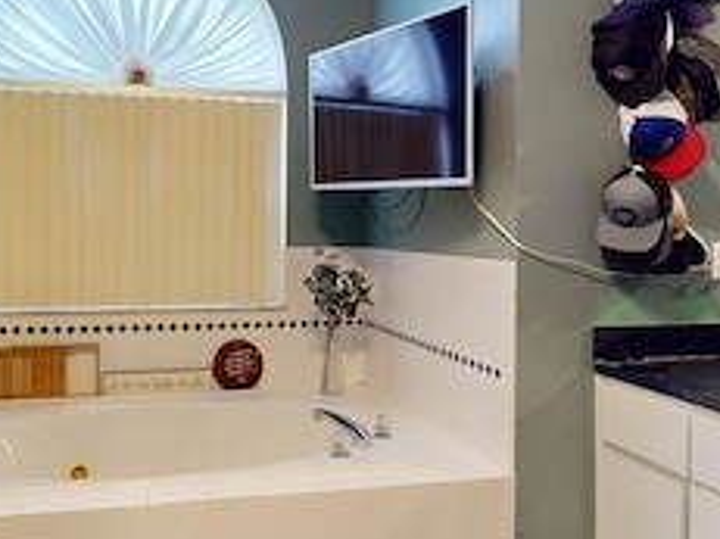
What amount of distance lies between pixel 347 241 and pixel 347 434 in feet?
3.34

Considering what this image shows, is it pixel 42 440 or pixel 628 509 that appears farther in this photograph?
pixel 42 440

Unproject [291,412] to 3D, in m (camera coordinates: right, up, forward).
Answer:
(-0.29, -0.55, 2.85)

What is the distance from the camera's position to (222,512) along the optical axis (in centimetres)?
195

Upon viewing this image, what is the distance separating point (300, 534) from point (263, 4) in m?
2.15

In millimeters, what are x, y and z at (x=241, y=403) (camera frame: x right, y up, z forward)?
(-493, -523, 2882)

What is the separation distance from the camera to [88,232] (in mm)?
2873

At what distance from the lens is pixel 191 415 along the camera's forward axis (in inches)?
111

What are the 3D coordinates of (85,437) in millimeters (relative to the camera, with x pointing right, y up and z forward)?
(-1059, -634, 2697)

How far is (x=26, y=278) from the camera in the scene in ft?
9.23

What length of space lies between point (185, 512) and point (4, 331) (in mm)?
1348

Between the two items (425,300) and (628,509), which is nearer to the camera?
(628,509)

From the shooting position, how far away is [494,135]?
2.30 meters

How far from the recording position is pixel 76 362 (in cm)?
286

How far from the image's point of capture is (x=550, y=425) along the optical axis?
2.26 meters

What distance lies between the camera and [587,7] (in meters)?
2.21

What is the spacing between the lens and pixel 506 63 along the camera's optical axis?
220 centimetres

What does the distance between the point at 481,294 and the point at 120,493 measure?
1221mm

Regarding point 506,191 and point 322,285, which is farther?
point 322,285

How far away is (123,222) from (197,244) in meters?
0.32

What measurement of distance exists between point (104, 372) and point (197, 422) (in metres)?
0.45
